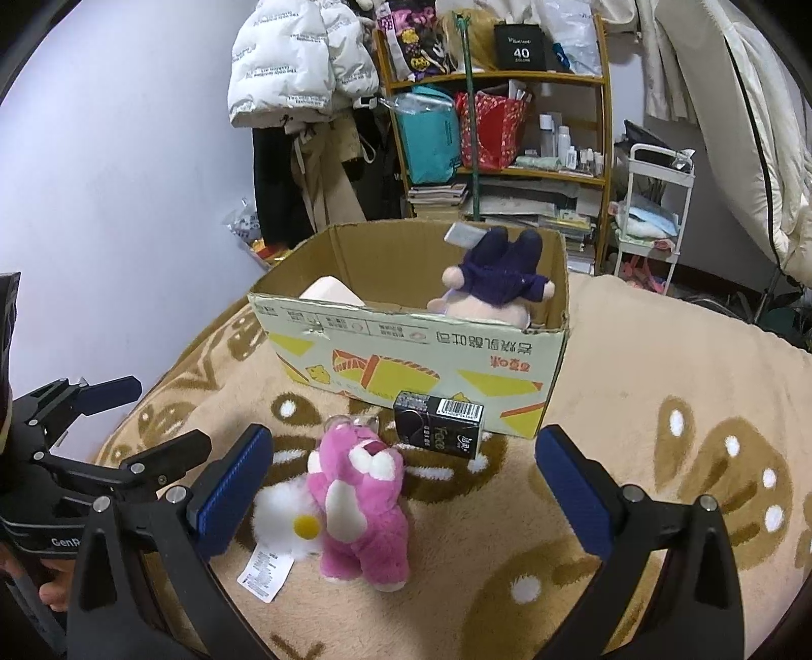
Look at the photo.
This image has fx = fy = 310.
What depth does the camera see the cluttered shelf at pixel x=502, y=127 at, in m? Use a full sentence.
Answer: The cluttered shelf at pixel x=502, y=127 appears at a camera distance of 0.740 meters.
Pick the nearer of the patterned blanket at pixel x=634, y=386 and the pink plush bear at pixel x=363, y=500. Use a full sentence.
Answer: In the depth comparison of the patterned blanket at pixel x=634, y=386 and the pink plush bear at pixel x=363, y=500, the closer one is the pink plush bear.
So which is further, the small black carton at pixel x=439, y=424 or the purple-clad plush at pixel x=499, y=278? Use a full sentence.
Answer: Comparing how far the small black carton at pixel x=439, y=424 and the purple-clad plush at pixel x=499, y=278 are from the camera, the farther is the small black carton.
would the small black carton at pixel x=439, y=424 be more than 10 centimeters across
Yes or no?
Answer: no
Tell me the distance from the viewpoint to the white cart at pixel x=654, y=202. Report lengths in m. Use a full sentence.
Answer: The white cart at pixel x=654, y=202 appears at a camera distance of 0.685 meters.
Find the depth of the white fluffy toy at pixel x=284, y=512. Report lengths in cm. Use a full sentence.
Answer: The white fluffy toy at pixel x=284, y=512 lies at roughly 17.7 centimeters from the camera.
